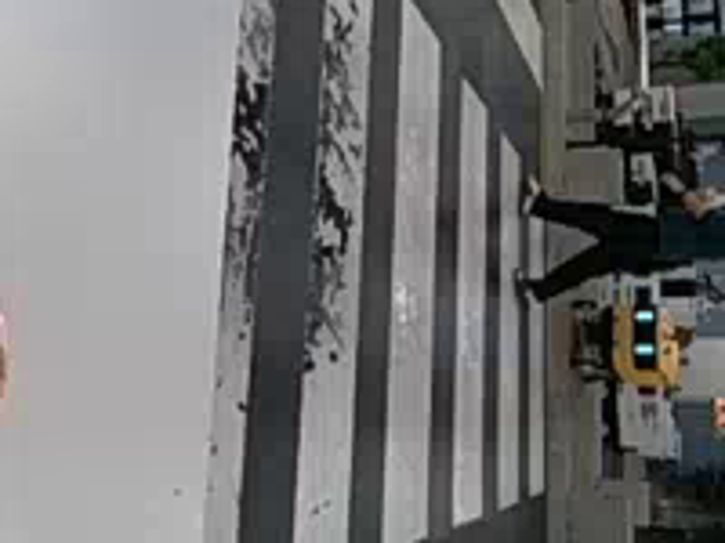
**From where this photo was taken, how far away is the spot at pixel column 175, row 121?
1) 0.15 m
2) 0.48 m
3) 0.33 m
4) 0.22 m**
2

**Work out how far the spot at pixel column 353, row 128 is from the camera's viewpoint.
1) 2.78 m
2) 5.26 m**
1

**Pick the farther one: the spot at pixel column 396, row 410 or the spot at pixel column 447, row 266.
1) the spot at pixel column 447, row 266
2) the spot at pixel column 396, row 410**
1

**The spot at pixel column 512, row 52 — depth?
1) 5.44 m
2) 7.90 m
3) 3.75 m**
1

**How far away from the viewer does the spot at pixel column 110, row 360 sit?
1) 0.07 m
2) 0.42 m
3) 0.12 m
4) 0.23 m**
2

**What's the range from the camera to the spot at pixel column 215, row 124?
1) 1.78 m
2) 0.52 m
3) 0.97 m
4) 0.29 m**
2

